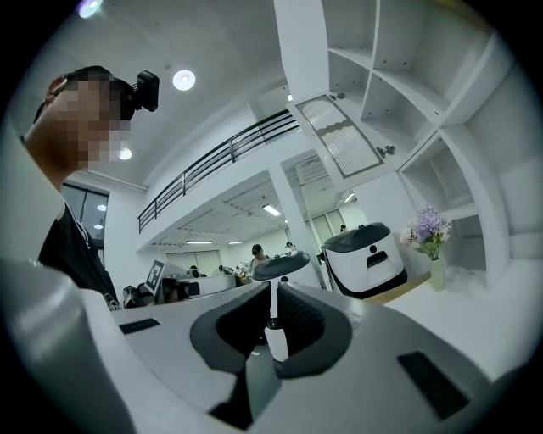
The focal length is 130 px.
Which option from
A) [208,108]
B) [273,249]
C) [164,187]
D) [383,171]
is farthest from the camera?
[273,249]

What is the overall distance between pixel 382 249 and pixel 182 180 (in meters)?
4.150

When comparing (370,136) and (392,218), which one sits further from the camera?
(392,218)

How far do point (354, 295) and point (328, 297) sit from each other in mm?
978

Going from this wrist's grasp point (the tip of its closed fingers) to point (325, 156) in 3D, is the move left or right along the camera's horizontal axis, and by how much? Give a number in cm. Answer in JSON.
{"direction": "right", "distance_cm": 24.9}

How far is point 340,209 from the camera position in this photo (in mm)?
5857

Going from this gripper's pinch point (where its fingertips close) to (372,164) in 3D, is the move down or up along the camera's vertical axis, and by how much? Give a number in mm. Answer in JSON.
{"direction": "up", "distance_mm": 288}

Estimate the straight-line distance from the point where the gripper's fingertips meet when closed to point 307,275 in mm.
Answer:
972

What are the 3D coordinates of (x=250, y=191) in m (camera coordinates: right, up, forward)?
(-0.528, 0.605, 2.986)

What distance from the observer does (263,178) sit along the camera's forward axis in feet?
7.513

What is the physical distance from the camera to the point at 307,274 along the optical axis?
3.104 feet

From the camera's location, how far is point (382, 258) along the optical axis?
28.62 inches

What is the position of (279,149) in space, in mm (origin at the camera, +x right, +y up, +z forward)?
(110, 1123, 1970)

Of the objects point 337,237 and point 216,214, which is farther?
point 216,214

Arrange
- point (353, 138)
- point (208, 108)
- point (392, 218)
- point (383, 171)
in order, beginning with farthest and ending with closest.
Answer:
point (208, 108), point (392, 218), point (353, 138), point (383, 171)

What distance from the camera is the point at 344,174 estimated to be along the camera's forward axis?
0.494 metres

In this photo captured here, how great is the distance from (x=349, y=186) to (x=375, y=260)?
653mm

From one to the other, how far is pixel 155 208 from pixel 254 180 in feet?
12.645

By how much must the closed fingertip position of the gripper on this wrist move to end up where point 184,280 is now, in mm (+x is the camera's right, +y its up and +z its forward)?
(-131, -47, 58)

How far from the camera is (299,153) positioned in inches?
73.03

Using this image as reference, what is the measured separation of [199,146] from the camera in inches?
128.44

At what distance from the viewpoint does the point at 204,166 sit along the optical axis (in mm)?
2847

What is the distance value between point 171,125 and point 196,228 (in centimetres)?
337.0

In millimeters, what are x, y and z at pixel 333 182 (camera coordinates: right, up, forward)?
(260, 148, 506)

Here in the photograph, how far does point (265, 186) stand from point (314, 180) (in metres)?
1.285

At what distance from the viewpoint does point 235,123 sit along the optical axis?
298.5 cm

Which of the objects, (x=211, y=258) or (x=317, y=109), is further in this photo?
(x=211, y=258)
